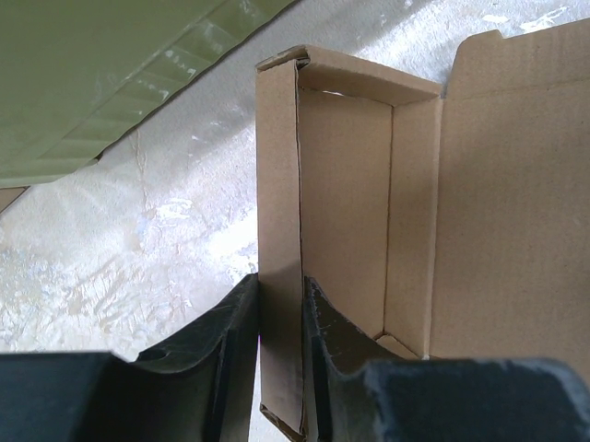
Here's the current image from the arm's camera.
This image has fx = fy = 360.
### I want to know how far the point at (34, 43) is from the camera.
Roughly 99 millimeters from the viewpoint.

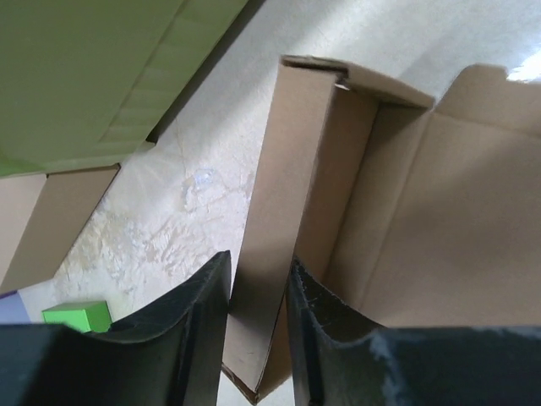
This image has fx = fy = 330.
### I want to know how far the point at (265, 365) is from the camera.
Roughly 129 millimeters from the viewpoint.

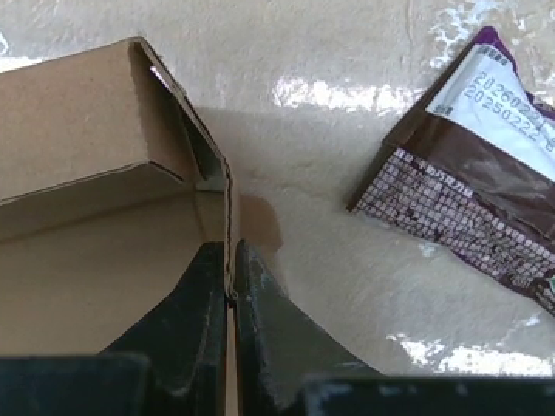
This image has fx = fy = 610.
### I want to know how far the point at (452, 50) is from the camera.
Roughly 176 millimeters from the viewpoint.

